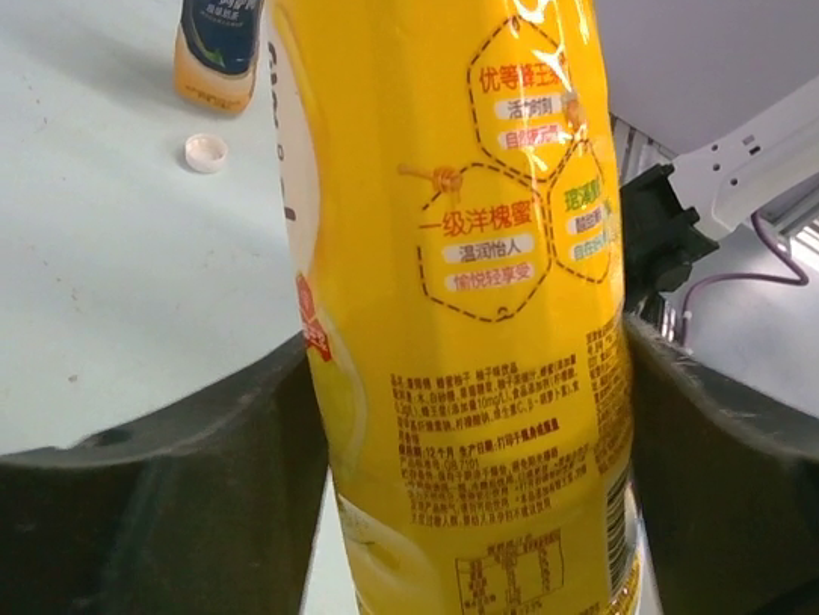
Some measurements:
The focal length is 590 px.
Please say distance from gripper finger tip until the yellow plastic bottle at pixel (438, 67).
Distance is 0.079 m.
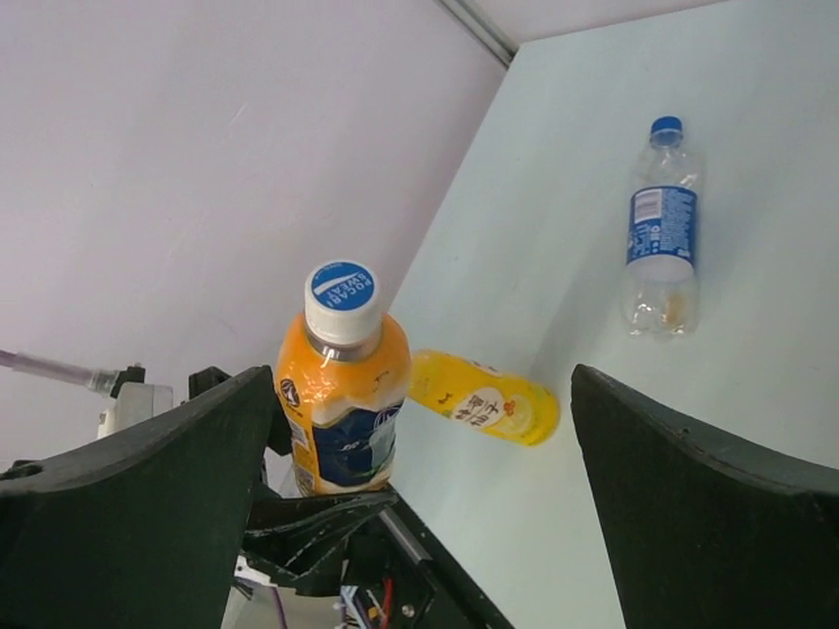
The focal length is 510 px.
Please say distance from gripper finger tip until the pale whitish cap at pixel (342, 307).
Distance is 0.057 m.
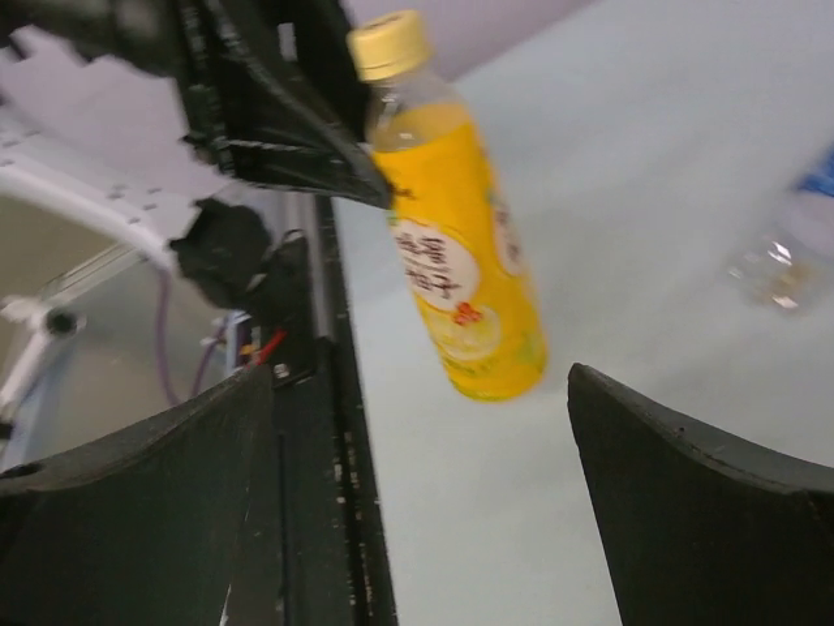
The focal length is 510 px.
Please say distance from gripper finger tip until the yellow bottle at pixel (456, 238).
Distance is 0.108 m.
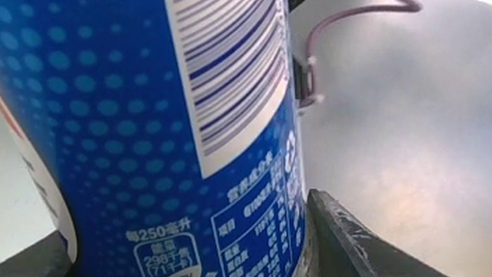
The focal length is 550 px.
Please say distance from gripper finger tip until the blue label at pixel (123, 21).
Distance is 0.092 m.
